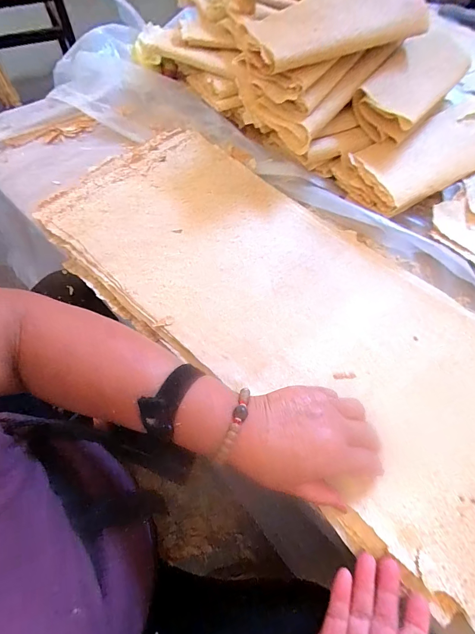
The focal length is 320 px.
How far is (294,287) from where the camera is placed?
42.8cm

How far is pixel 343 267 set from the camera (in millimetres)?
446

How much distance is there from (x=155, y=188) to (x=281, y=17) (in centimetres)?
27.0

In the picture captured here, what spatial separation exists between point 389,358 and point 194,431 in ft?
0.828

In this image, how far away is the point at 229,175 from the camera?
507 millimetres

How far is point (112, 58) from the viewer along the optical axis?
23.80 inches

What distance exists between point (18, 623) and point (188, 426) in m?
0.149

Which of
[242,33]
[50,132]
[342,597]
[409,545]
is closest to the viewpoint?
[342,597]

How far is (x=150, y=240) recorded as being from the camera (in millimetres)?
455

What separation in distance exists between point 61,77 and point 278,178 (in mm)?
463

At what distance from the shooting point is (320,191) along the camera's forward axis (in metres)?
0.505

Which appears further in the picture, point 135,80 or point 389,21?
point 135,80

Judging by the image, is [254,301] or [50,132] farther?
[50,132]

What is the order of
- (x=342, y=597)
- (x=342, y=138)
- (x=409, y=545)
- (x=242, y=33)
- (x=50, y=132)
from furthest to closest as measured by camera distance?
(x=50, y=132) > (x=342, y=138) > (x=242, y=33) > (x=409, y=545) > (x=342, y=597)

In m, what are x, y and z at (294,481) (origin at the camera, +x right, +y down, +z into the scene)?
(0.049, 0.142, 0.266)

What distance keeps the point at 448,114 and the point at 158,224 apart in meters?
0.491

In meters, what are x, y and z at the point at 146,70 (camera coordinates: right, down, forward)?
(-0.152, -0.411, 0.582)

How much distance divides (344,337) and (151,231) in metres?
0.297

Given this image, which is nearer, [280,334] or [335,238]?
[280,334]

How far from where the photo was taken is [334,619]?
0.253 m

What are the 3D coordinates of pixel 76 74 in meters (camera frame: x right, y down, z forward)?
(-0.283, -0.424, 0.611)

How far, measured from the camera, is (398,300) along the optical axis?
414mm

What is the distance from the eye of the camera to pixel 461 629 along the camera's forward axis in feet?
0.884
